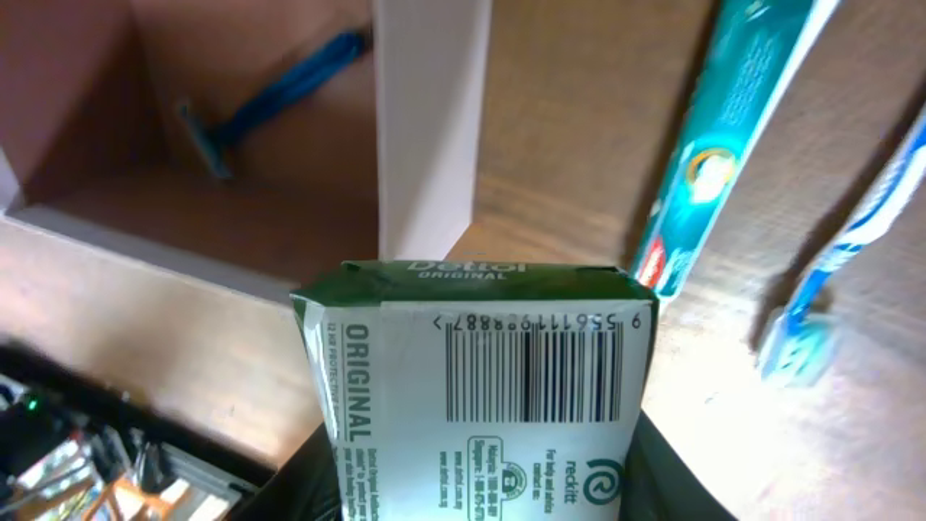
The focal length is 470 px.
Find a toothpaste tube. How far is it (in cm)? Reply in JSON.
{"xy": [731, 138], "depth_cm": 16.3}
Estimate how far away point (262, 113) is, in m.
0.238
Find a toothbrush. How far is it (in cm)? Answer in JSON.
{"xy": [838, 261], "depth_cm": 17.7}
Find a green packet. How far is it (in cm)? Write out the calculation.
Location: (478, 384)
Edges: (319, 390), (643, 390)
Apparent size = 643 - 319 = 324 px
Real size ≈ 4.8 cm
Depth = focal length * real size / apparent size = 470 * 4.8 / 324 = 7.0 cm
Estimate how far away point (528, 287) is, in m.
0.075
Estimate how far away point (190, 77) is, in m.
0.247
